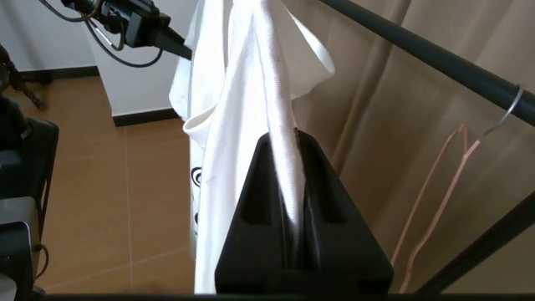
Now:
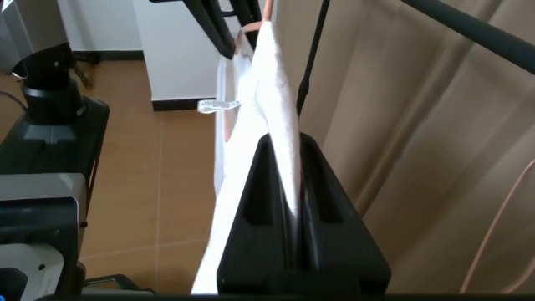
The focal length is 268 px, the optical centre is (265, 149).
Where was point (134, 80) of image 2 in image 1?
[91, 97]
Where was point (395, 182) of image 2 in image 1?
[352, 170]
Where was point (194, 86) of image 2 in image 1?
[151, 98]
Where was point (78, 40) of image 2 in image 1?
[25, 60]
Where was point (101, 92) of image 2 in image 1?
[56, 112]
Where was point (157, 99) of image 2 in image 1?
[118, 115]
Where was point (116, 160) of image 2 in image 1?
[79, 181]
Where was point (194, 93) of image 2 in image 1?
[152, 105]
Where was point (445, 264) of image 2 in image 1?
[403, 240]
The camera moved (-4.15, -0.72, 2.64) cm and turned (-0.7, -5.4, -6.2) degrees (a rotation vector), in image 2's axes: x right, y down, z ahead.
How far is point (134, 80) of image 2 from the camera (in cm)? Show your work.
Match in image 1: (91, 97)
Lens distortion: small
Corrected for the turn = (91, 97) rotated by (0.7, 5.4, 6.2) degrees = (131, 80)
Parallax in x = 131 - 134 = -3 px, too small to triangulate
Estimated depth ≈ 203.5 cm
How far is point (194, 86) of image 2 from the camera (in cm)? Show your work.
Match in image 1: (151, 98)
Lens distortion: small
Corrected for the turn = (151, 98) rotated by (0.7, 5.4, 6.2) degrees = (186, 86)
Parallax in x = 186 - 194 = -8 px, too small to triangulate
Estimated depth ≈ 182.6 cm
